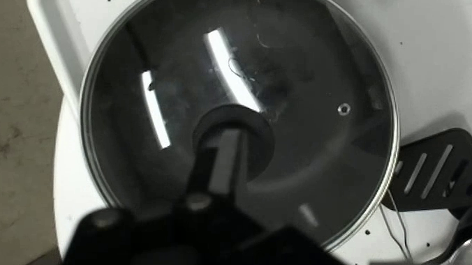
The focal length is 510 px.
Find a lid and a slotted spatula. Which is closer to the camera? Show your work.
Lid: pixel (287, 70), depth ≈ 38.5 cm
Slotted spatula: pixel (433, 171), depth ≈ 47.4 cm
Depths: 38.5 < 47.4
Answer: lid
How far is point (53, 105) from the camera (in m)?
1.264
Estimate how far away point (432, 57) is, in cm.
47.9
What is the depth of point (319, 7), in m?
0.370
